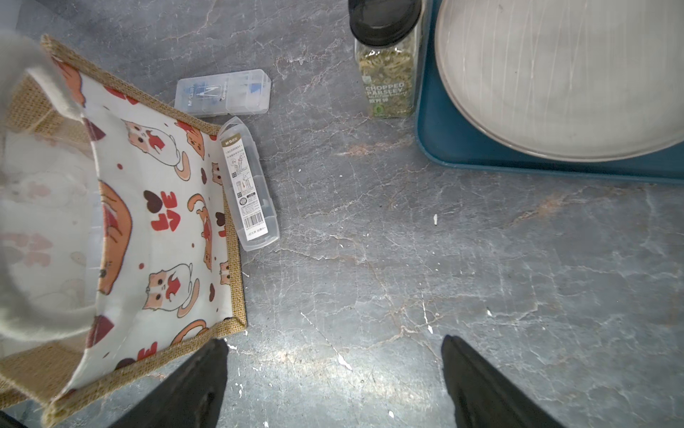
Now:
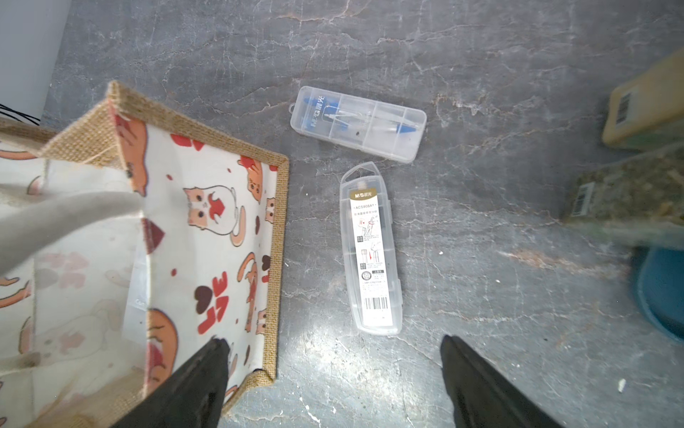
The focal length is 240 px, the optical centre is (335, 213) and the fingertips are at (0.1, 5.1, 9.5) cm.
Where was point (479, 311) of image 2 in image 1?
[333, 203]
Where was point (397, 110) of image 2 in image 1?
[245, 75]
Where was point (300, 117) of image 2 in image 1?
[180, 102]
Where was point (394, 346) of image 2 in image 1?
[281, 257]
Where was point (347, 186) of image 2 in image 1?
[222, 141]
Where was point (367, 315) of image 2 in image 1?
[248, 232]
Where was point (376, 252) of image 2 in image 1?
[247, 180]
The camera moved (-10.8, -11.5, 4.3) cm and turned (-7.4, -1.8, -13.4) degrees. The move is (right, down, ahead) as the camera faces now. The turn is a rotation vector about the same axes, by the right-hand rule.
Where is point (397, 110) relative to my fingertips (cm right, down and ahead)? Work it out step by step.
Same point in image 1: (245, 75)
Lens distortion: small
With the camera's turn undone = (245, 75) rotated by (7.4, 1.8, 13.4) degrees = (286, 14)
Shift in x = 286 − 397 = -111 px
Pixels from centre = 286 − 335 = -49 px
Depth = (focal length × move right − pixels from centre × move ahead) ÷ shift = (240 × (-10.8) − (-49) × 4.3) ÷ (-111) = (-2592 − (-210.7)) ÷ (-111) = -2381.3 ÷ (-111) = 21.5 cm
Right of the camera ≈ 5.5 cm
Down from the camera ≈ -8.5 cm
Offset = (right, down, depth) − fingertips = (5.5, -8.5, 21.5) − (0.1, 5.1, 9.5) = (5.4, -13.6, 12.0) cm
If I closed now, would that point be between the fingertips? no
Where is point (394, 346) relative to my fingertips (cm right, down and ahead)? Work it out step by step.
Same point in image 1: (281, 257)
Lens distortion: small
With the camera's turn undone = (281, 257) rotated by (7.4, 1.8, 13.4) degrees = (284, 213)
Shift in y = 213 − 346 = -133 px
Pixels from centre = 213 − 213 = 0 px
Depth = (focal length × move down − pixels from centre × move ahead) ÷ shift = (240 × (-11.5) − 0 × 4.3) ÷ (-133) = (-2760 − 0) ÷ (-133) = -2760 ÷ (-133) = 20.8 cm
Right of the camera ≈ 5.2 cm
Down from the camera ≈ 10.8 cm
Offset = (right, down, depth) − fingertips = (5.2, 10.8, 20.8) − (0.1, 5.1, 9.5) = (5.1, 5.7, 11.3) cm
If I closed now, would that point be between the fingertips? no
